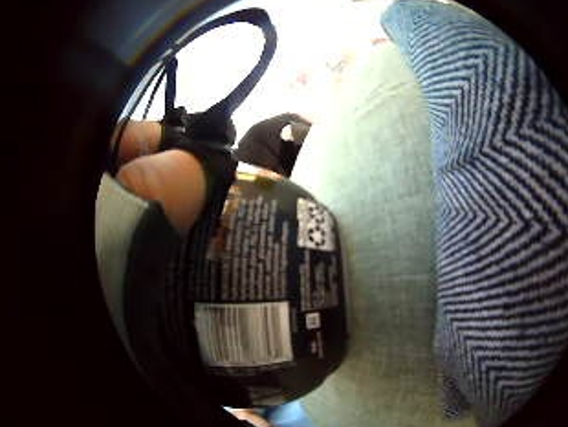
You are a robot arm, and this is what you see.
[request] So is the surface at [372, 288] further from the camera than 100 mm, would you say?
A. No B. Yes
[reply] A
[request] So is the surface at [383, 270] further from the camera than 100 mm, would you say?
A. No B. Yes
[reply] A
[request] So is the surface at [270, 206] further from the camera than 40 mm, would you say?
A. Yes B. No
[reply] A
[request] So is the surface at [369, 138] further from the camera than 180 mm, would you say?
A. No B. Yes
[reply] A
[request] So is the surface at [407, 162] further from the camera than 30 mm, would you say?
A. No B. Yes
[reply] B
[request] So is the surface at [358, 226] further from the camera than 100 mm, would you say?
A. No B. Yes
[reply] A
